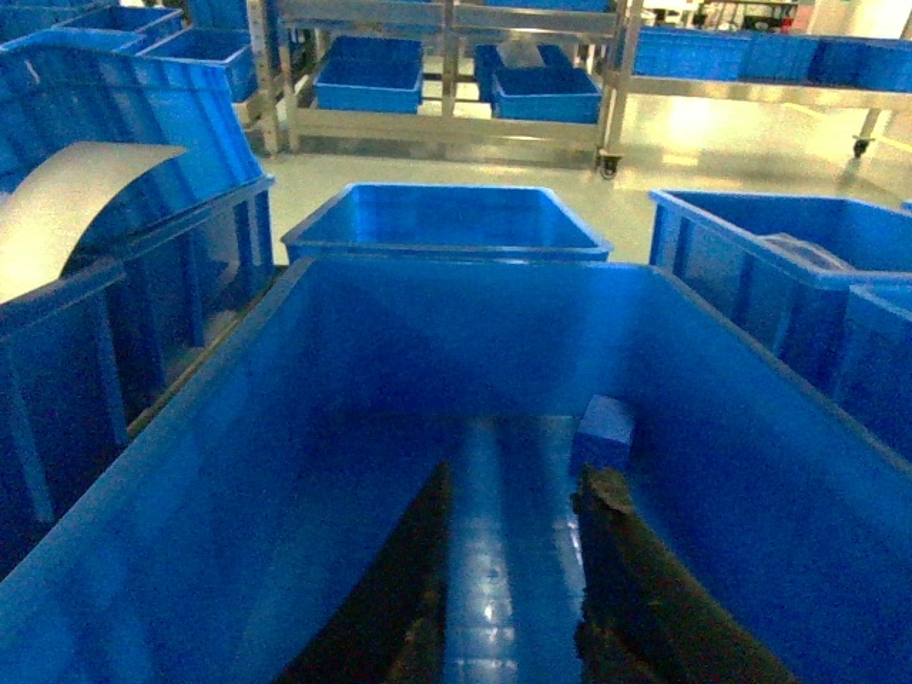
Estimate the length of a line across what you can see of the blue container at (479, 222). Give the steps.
Actual span: about 31.5 cm
Edges: (302, 222), (583, 222)
Span in pixels = 583 - 302 = 281 px
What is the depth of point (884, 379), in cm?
44.2
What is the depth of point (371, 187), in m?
0.894
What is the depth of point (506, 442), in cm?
52.0
